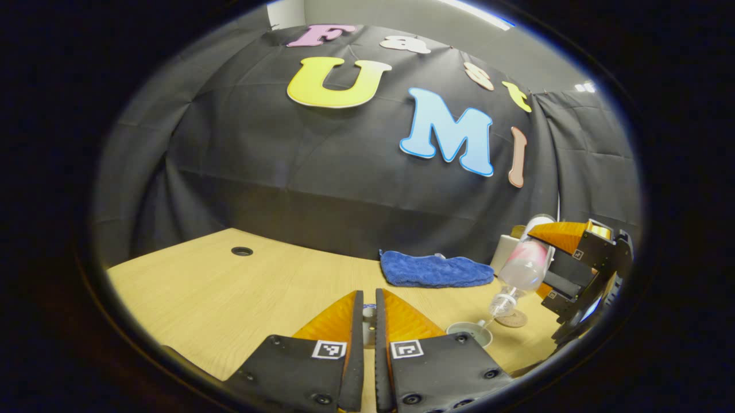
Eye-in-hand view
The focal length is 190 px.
> By what amount is the surface at (274, 234) deeper than the surface at (459, 308)? Reply in plain English.
22.3 centimeters farther.
> By what amount is the surface at (469, 175) deeper than the surface at (328, 88)? Reply in plain English.
10.1 centimeters farther.
> What's the z-distance of the folded blue cloth at (436, 269) from the camera? Reply in plain English.
Around 48.7 centimeters.
> Along the viewing direction, how far away is the surface at (269, 94)? Reply in plain English.
The depth is 43.5 centimeters.
> Range to the surface at (408, 80)? Reply in plain English.
The depth is 54.4 centimeters.
> At what distance from the camera does the surface at (328, 239) appear? Reply in plain English.
Roughly 55.2 centimeters.
